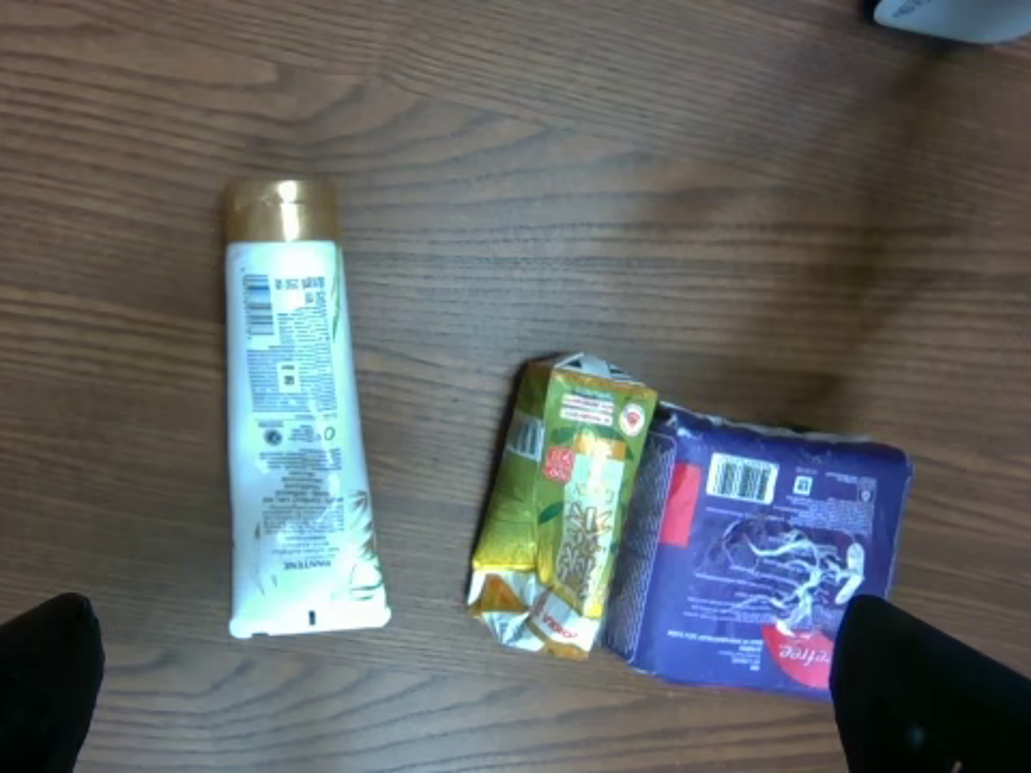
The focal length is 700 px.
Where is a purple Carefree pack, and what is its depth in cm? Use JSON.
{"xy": [767, 505], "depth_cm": 31.6}
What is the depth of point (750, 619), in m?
0.319
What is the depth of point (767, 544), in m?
0.315
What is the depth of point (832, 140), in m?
0.366
